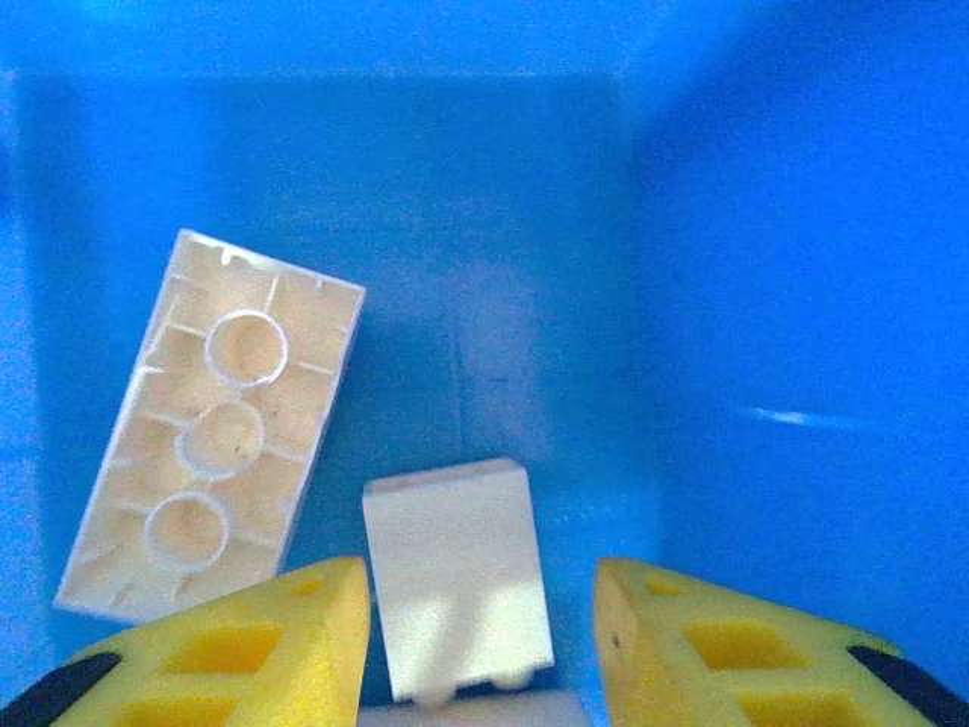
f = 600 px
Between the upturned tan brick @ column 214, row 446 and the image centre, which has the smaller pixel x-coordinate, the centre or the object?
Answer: the object
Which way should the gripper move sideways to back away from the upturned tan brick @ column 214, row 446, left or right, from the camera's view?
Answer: right
